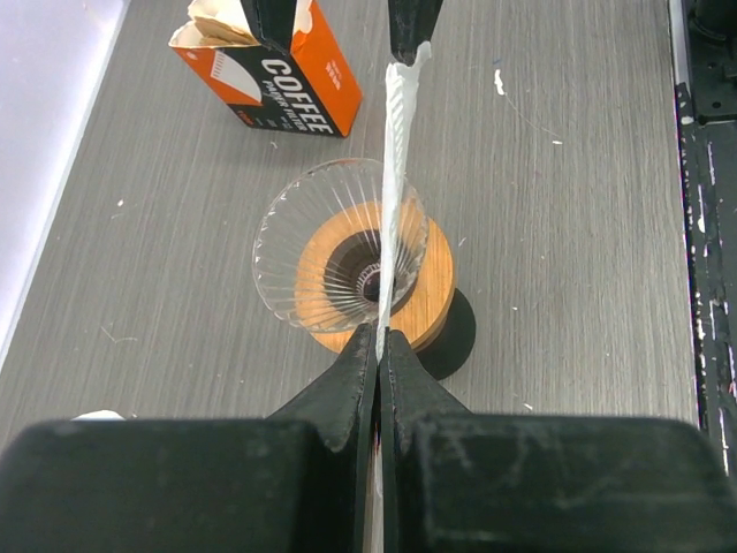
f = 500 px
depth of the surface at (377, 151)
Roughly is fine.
51 centimeters or so.
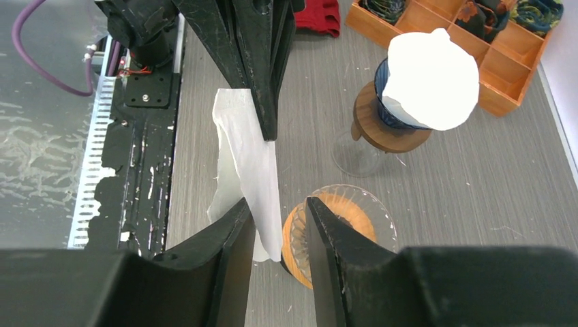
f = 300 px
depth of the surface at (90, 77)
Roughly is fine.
48 centimeters or so.
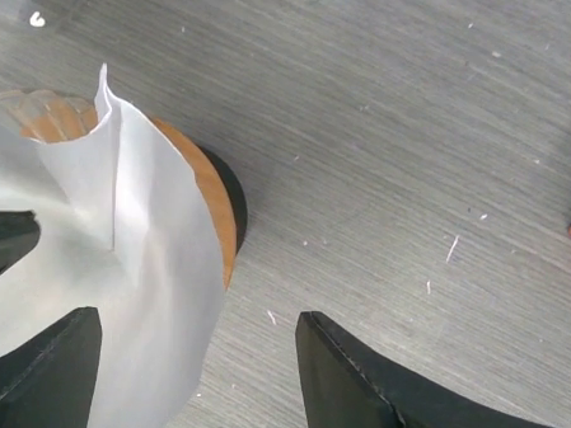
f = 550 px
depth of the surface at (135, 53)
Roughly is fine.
33 centimeters or so.
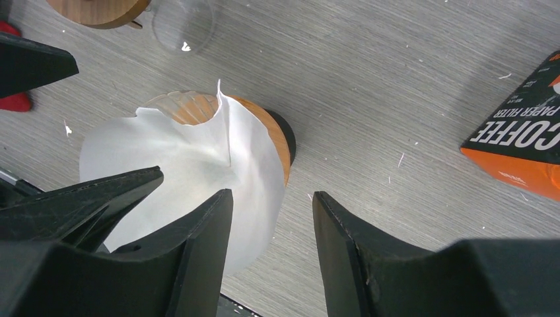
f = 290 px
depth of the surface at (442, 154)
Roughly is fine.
32 centimeters or so.
